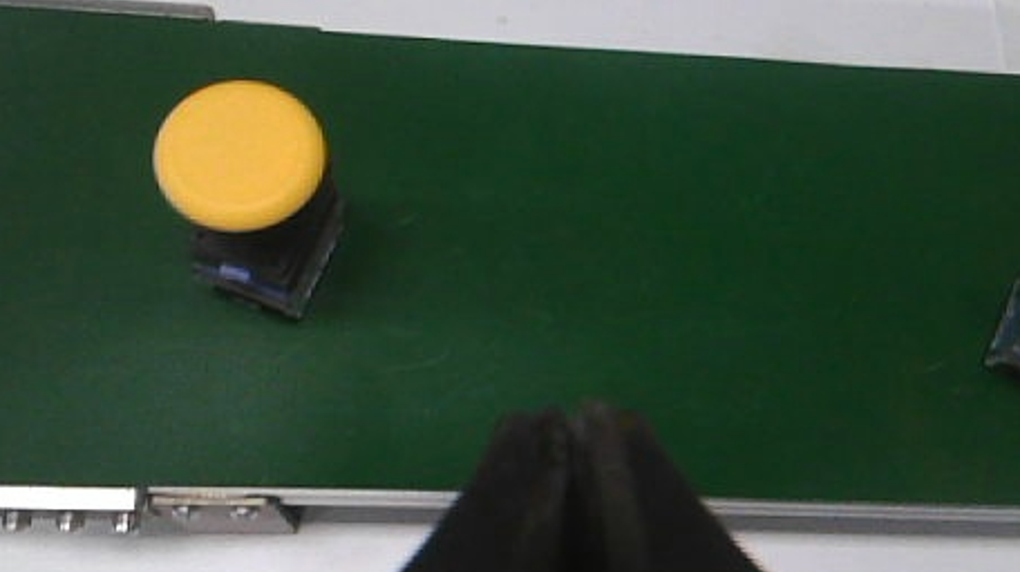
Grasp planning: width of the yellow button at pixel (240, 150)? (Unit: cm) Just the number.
3.8
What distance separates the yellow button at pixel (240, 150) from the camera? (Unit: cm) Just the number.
26.1
